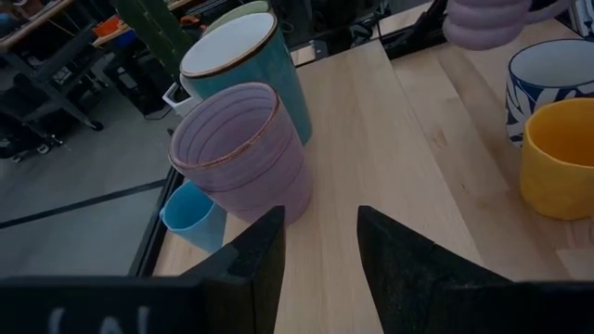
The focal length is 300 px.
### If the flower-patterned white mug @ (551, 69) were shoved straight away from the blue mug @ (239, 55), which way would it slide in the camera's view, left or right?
right

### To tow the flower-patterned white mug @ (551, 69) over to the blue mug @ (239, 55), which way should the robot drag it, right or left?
left

